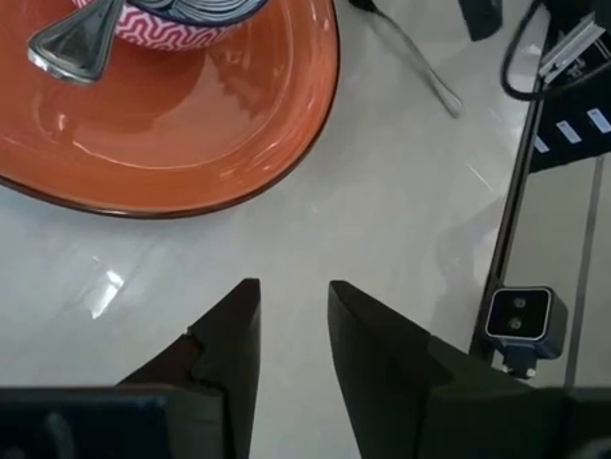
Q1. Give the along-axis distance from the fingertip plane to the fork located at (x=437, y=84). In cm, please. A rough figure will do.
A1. 31 cm.

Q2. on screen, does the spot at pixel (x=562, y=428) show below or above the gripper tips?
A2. Below.

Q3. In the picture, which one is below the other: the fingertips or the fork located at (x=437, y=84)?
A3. The fingertips.

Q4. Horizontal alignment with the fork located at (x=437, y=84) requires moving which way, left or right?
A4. Right.

